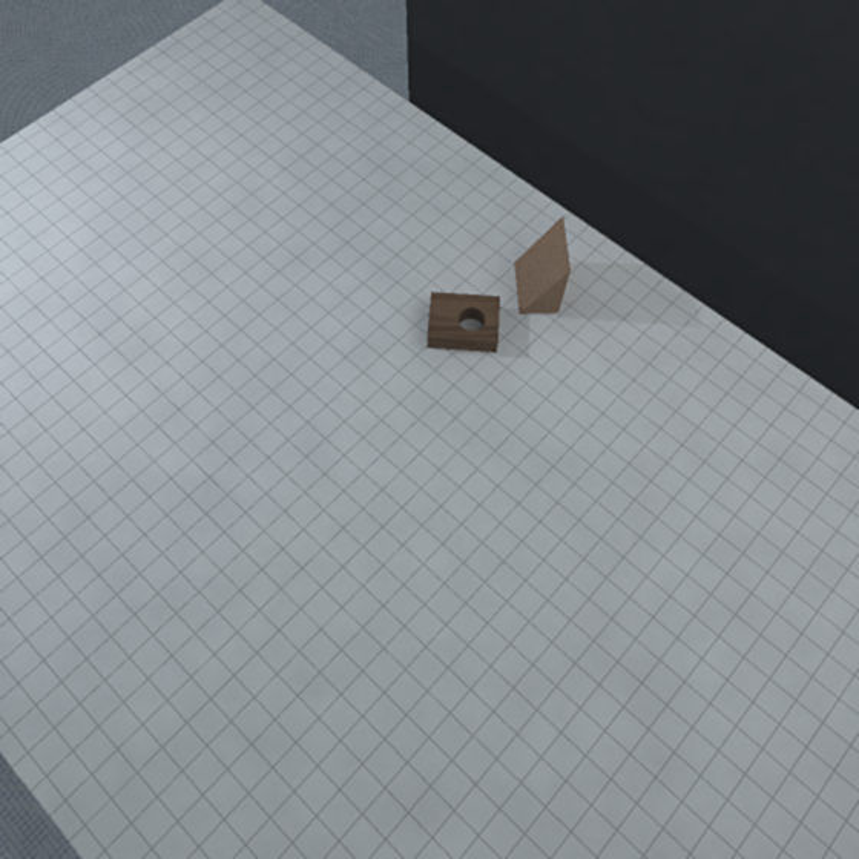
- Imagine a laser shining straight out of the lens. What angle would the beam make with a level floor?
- 65°.
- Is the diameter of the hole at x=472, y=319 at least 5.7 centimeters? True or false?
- False.
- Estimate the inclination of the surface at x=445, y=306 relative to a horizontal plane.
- 0°.
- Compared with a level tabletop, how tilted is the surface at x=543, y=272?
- 61°.
